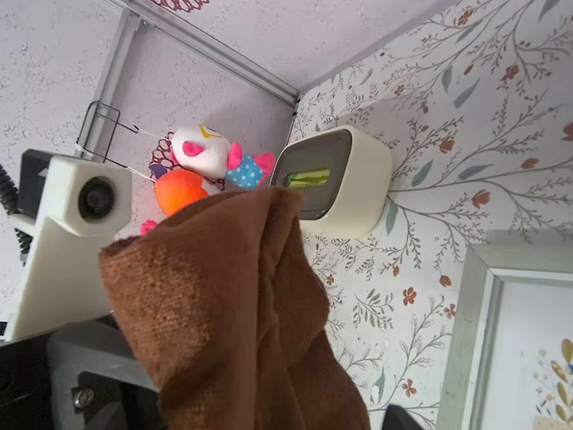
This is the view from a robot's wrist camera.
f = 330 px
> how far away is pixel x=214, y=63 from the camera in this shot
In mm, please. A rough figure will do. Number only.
737
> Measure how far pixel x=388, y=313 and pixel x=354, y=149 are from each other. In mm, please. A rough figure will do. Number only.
170
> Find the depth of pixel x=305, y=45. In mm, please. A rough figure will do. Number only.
648
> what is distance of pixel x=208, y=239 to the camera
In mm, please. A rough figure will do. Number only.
99
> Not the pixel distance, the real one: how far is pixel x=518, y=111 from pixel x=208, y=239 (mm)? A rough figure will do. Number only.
327
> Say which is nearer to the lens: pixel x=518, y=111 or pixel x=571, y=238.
pixel x=571, y=238
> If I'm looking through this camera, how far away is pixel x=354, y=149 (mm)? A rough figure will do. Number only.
388
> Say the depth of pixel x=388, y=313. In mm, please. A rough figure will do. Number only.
362
